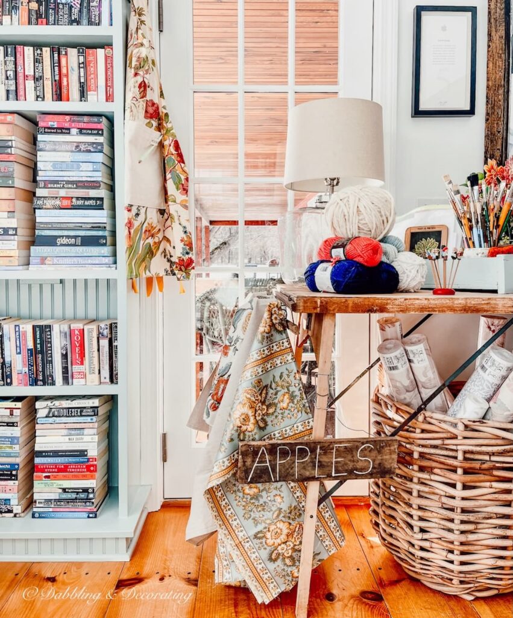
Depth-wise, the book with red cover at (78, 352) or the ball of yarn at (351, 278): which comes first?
the ball of yarn
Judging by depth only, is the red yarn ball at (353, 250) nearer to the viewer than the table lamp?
yes
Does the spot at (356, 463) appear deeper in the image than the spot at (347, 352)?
no
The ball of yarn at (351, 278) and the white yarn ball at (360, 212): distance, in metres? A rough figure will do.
about 0.2 m
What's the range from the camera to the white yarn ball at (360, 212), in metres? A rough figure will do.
about 2.2 m
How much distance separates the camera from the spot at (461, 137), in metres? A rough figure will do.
about 3.0 m
